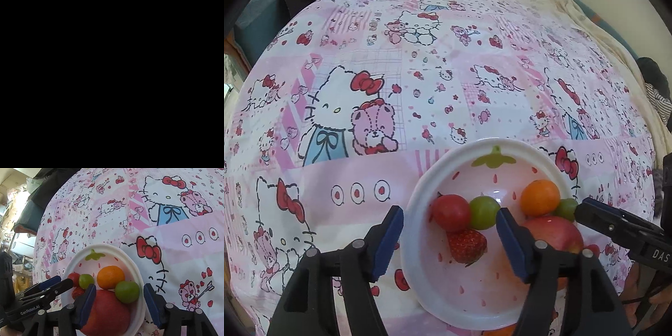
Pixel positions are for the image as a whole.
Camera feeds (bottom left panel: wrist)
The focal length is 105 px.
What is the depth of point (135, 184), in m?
0.194
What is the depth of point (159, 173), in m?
0.167
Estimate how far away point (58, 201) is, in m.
0.369
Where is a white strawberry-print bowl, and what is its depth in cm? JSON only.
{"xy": [137, 275], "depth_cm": 14.3}
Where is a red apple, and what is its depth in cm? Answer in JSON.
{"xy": [107, 315], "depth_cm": 11.4}
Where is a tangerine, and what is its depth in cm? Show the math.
Pixel: (111, 276)
Edges: (98, 285), (120, 268)
Apparent size = √((120 − 98)² + (285 − 268)²) = 28 px
True size ≈ 4.3 cm
Depth = focal length × true size / apparent size = 105 × 4.3 / 28 = 16.1 cm
